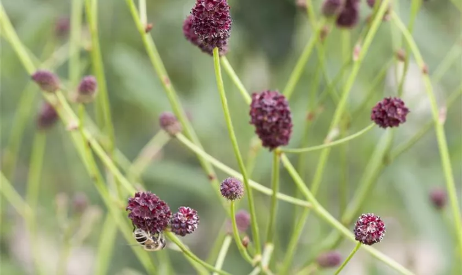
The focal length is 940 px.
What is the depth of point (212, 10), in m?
0.310
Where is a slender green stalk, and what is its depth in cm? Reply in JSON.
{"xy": [331, 143], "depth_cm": 34.9}
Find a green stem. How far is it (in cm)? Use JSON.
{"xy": [236, 149], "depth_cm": 32.1}
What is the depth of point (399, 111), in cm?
35.0
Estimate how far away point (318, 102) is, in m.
0.443
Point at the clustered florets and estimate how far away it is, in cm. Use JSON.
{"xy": [271, 118], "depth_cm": 32.2}
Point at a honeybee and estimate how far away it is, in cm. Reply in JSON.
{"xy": [149, 240], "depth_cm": 33.9}
